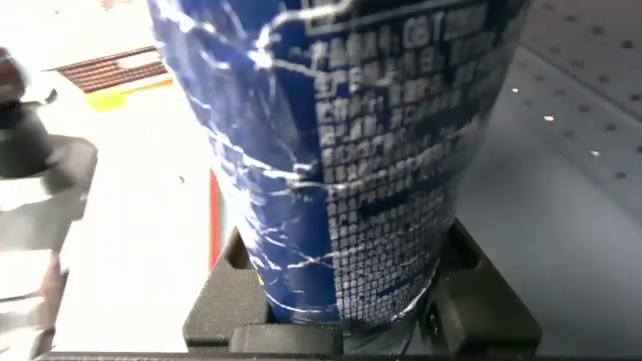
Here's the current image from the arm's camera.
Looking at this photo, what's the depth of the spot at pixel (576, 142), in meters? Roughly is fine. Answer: ~0.28 meters
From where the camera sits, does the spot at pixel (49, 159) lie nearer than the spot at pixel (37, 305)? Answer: No
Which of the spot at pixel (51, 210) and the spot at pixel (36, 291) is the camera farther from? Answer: The spot at pixel (51, 210)
